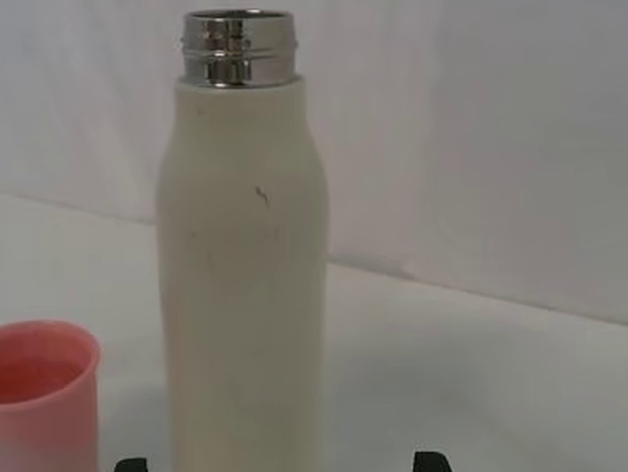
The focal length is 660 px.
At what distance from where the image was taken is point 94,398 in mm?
286

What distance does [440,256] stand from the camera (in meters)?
0.53

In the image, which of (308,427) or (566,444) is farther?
(566,444)

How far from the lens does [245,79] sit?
0.717 feet

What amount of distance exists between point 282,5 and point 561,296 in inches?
11.69

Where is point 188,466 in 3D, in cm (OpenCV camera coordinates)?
(-5.4, 9.9, 27.6)

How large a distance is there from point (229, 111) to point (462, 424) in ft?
0.81

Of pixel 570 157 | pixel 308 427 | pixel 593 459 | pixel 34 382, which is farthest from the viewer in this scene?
pixel 570 157

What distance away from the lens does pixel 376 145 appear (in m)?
0.51

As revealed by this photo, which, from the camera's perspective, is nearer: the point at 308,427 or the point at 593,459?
the point at 308,427

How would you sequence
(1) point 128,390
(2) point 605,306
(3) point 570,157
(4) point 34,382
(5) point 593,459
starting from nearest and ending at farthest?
1. (4) point 34,382
2. (5) point 593,459
3. (1) point 128,390
4. (3) point 570,157
5. (2) point 605,306

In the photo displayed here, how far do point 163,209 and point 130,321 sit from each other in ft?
0.85

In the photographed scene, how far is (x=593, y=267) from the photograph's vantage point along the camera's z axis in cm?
48.2

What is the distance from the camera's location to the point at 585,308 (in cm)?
49.7

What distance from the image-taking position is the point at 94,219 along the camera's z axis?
65.1cm

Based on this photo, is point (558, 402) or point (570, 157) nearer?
point (558, 402)

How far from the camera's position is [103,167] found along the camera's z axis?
0.62m

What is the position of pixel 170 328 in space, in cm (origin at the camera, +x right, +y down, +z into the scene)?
(-5.7, 3.6, 25.5)

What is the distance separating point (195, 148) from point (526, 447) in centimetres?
25.5

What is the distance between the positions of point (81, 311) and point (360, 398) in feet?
0.73

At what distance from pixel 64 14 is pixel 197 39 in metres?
0.42

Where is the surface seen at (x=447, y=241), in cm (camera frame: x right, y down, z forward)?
(10.1, 0.4, 51.8)

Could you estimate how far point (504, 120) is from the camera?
18.38 inches
